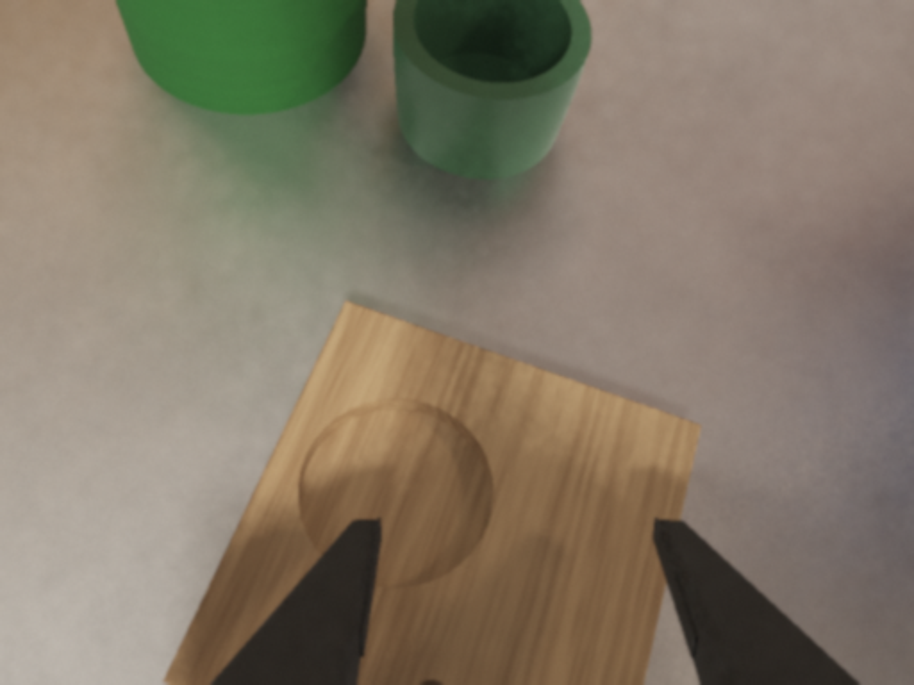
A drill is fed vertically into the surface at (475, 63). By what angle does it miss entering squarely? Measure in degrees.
0 deg.

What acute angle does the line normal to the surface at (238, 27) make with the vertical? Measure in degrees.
89 deg.

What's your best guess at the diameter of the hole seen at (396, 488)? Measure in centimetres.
3.6 cm.

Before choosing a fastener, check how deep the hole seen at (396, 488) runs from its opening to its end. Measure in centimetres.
0.6 cm.

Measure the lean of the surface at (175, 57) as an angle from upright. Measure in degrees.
1 deg.

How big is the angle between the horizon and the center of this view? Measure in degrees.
62 deg.

